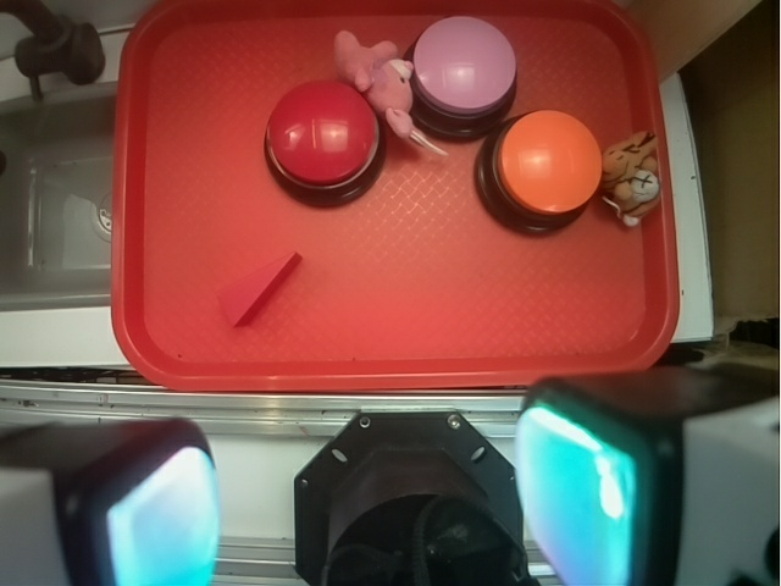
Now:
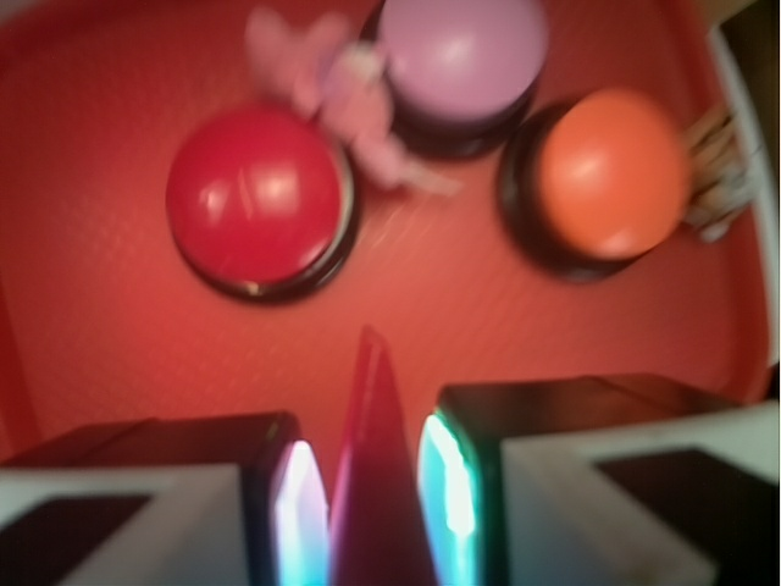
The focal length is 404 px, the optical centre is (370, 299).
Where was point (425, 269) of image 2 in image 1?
[418, 206]
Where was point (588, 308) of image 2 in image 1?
[527, 257]
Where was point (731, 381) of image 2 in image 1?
[635, 338]
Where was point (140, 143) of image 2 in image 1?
[256, 94]
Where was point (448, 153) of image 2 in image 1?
[447, 134]
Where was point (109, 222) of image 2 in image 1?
[226, 138]
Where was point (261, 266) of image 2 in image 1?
[315, 174]
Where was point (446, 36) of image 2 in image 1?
[452, 58]
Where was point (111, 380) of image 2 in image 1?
[204, 235]
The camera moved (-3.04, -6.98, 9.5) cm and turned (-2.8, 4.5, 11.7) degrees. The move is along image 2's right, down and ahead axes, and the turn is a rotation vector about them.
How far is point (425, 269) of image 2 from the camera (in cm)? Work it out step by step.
Match in image 1: (418, 206)
Lens distortion: small
With the camera's turn undone = (418, 206) rotated by (2.8, -4.5, -11.7) degrees = (365, 181)
Parallax in y = 181 - 269 = -88 px
Pixels from centre = 181 - 299 = -118 px
Depth = (focal length × move down - pixels from centre × move ahead) / parallax = (404 × (-6.98) - (-118) × 9.5) / (-88) = (-2819.92 - (-1121)) / (-88) = -1698.92 / (-88) = 19.3 cm
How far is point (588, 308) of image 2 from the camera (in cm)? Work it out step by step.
Match in image 1: (527, 257)
Lens distortion: small
With the camera's turn undone = (527, 257) rotated by (2.8, -4.5, -11.7) degrees = (479, 211)
Parallax in x = 479 - 588 = -109 px
Pixels from centre = 479 - 370 = 109 px
Depth = (focal length × move right - pixels from centre × move ahead) / parallax = (404 × (-3.04) - 109 × 9.5) / (-109) = (-1228.16 - 1035.5) / (-109) = -2263.66 / (-109) = 20.8 cm
